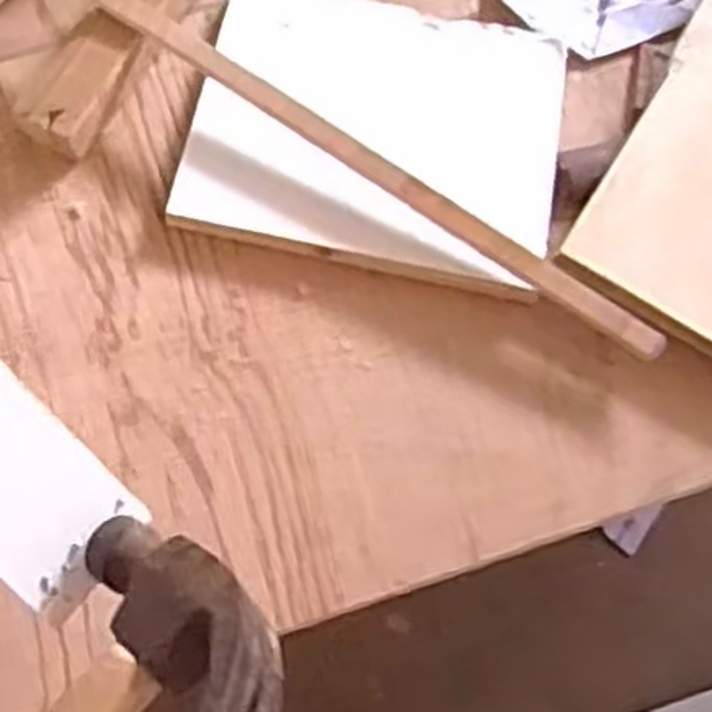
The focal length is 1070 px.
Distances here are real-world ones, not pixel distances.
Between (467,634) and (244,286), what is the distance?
2.920ft

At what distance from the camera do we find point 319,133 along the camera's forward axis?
0.678 metres

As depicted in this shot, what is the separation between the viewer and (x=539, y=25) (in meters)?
0.767

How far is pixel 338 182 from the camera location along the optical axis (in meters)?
0.673

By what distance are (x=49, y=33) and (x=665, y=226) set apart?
0.435m

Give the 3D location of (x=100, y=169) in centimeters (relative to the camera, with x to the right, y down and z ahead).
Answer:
(-16.8, -12.3, 68.4)

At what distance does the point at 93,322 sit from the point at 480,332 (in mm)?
235

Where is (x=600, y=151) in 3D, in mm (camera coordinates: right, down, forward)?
(158, -136, 725)

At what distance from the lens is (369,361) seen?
65.7cm

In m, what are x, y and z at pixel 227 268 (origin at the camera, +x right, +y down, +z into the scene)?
(-0.081, -0.055, 0.664)

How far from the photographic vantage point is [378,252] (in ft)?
2.197

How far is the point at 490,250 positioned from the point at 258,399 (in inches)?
6.61

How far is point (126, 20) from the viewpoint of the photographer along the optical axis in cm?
68.3

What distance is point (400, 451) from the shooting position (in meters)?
0.638

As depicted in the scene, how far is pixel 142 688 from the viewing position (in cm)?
39.7

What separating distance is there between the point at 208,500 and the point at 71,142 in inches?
9.60

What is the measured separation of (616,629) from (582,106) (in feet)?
2.796

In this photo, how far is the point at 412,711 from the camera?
1.382 meters
